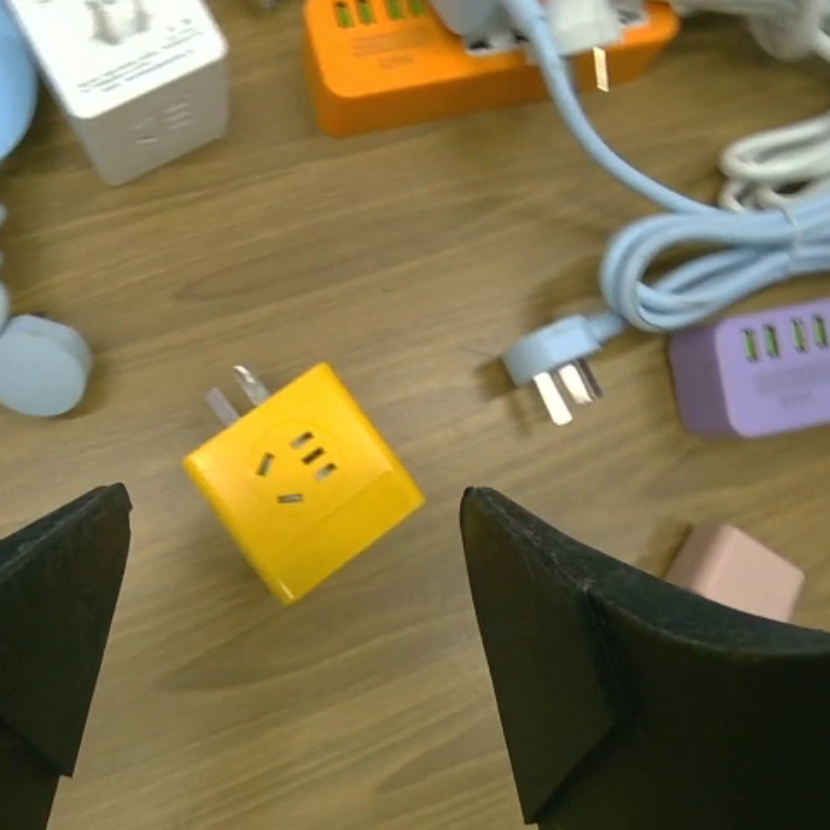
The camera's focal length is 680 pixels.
Would a ruler show the yellow cube adapter as wider than 2.7 centimetres? Write 1 for yes and 0 for no.
1
Which is the closer of the two, the light blue three-pin plug or the yellow cube adapter?
The yellow cube adapter
Say how far the yellow cube adapter at [303, 476] is from the purple power strip at [784, 362]. (Unit: centimeters) Round it.
20 centimetres
